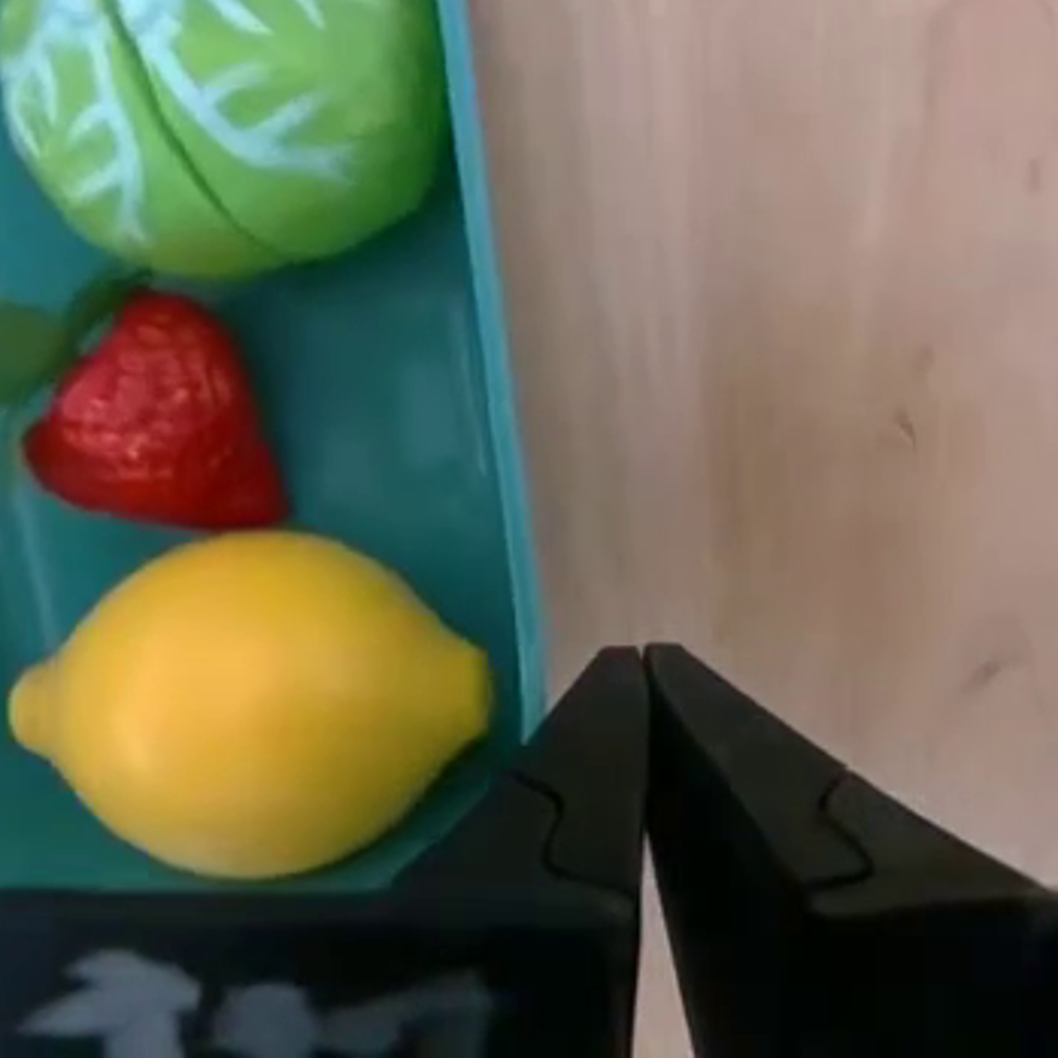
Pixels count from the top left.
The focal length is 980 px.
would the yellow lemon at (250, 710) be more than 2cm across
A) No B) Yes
B
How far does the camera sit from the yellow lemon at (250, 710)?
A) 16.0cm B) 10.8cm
B
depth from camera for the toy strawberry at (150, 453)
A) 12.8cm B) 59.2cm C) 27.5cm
A
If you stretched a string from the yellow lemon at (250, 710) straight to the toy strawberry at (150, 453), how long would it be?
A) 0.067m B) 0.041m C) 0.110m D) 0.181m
B
